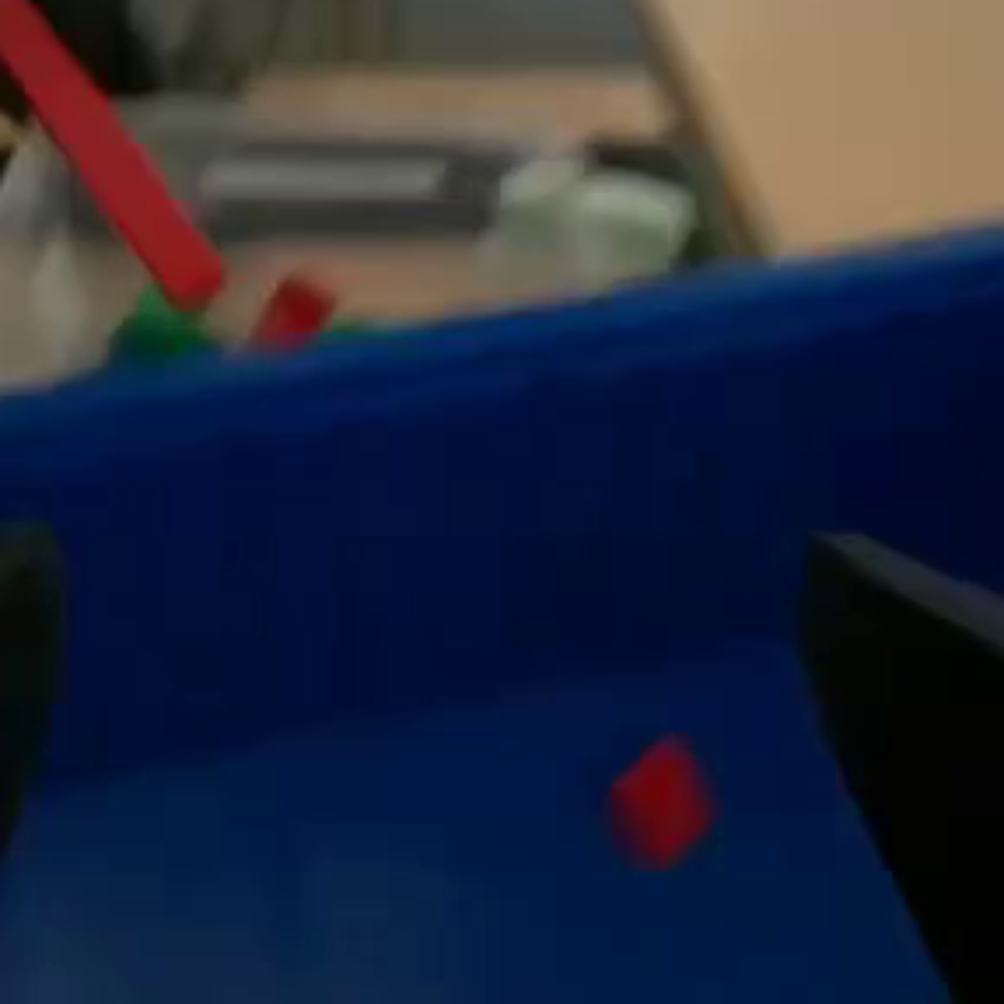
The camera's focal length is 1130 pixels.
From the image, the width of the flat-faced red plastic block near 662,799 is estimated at 4.2 centimetres.
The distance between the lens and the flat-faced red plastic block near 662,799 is 42.8 centimetres.
